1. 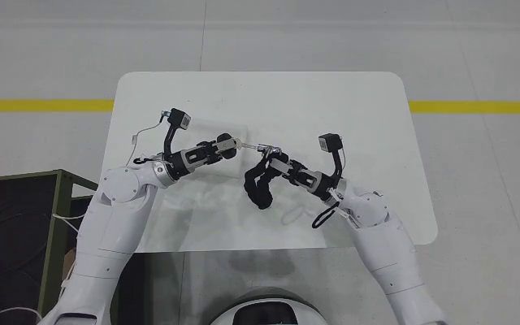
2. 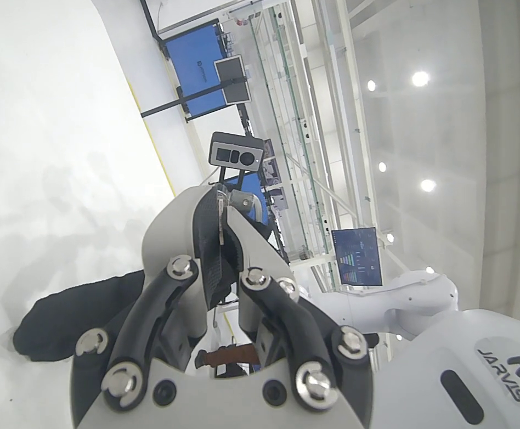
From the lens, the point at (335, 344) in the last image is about eight centimetres away.
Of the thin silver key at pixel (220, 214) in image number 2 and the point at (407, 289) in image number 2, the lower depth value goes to the thin silver key at pixel (220, 214) in image number 2.
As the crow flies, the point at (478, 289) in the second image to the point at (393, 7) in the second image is four hundred thirty-four centimetres.
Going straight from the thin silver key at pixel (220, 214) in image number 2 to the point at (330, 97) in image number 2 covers five hundred fifty-two centimetres.
